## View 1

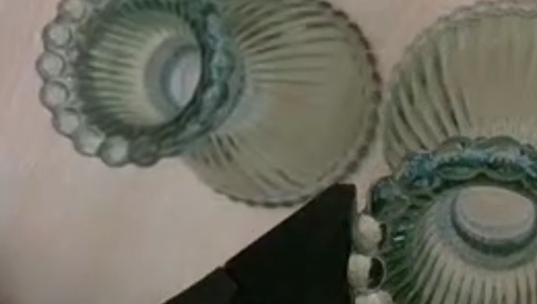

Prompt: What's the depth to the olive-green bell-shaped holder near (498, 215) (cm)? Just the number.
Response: 9.4

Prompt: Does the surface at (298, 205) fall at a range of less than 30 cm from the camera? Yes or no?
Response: Yes.

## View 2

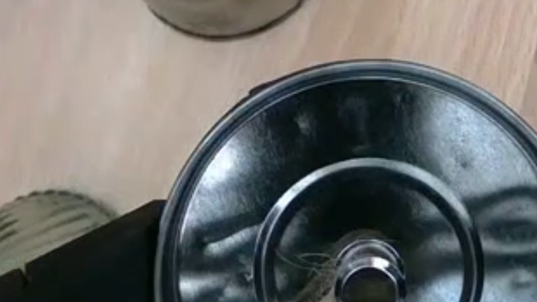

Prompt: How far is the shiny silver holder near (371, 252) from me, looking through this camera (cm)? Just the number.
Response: 9.0

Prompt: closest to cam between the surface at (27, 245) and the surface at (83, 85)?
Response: surface at (27, 245)

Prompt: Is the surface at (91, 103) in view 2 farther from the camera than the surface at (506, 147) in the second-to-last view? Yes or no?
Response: Yes.

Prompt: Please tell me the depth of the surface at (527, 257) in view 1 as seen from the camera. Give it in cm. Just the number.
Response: 9.2

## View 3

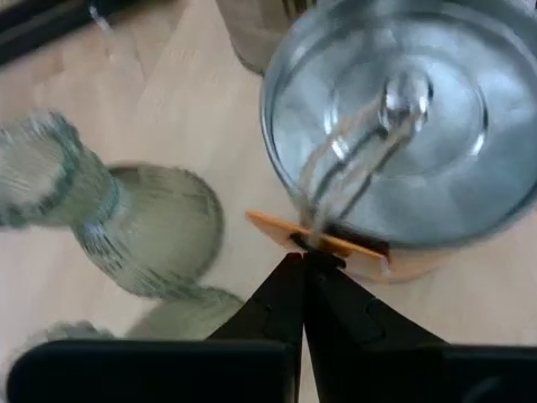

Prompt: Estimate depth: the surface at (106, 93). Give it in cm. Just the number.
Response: 43.3

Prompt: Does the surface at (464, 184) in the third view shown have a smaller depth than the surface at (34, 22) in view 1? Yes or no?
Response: Yes.

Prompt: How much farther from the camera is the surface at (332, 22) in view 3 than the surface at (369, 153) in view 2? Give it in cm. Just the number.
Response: 3.7

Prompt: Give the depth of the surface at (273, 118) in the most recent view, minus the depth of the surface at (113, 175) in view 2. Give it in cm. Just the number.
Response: -8.5

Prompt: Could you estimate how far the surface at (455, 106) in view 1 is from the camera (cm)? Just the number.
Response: 10.0

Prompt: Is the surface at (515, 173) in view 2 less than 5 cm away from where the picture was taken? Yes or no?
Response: No.

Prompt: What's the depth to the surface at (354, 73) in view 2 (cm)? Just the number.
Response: 9.4

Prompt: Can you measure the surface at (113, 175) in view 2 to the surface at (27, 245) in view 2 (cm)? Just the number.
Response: 4.8

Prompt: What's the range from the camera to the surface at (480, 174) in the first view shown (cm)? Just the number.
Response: 8.6

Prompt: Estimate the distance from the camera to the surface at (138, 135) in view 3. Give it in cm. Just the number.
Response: 22.1

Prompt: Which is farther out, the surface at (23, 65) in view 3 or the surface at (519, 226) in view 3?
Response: surface at (23, 65) in view 3

